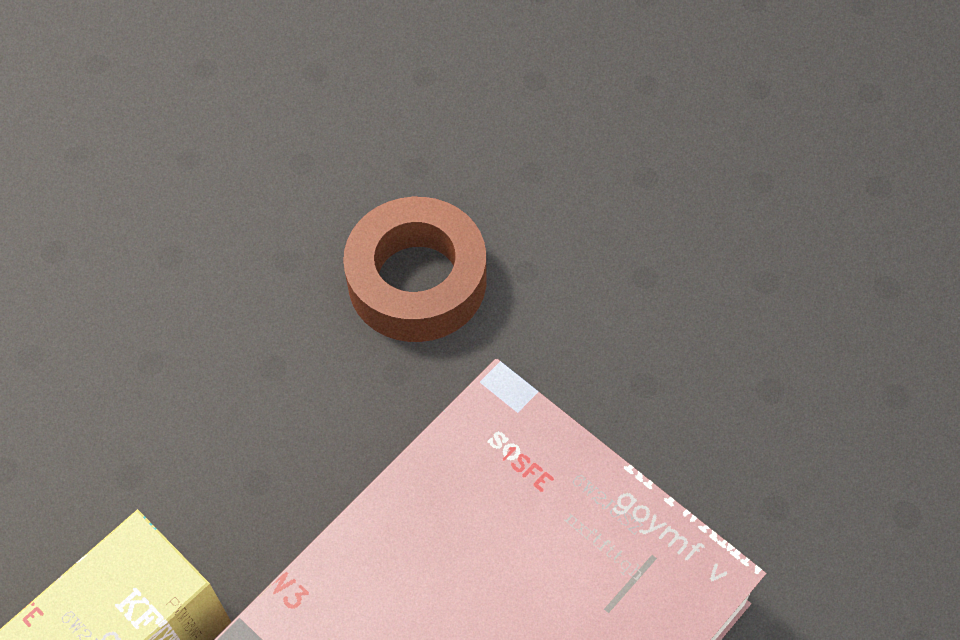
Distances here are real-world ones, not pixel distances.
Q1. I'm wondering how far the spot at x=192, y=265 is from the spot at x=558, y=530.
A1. 195 millimetres

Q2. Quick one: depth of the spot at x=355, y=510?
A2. 501 millimetres

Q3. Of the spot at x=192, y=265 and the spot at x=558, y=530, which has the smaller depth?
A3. the spot at x=558, y=530

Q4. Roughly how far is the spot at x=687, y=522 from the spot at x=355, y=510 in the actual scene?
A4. 114 millimetres

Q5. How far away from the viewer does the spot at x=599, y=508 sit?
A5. 500 millimetres

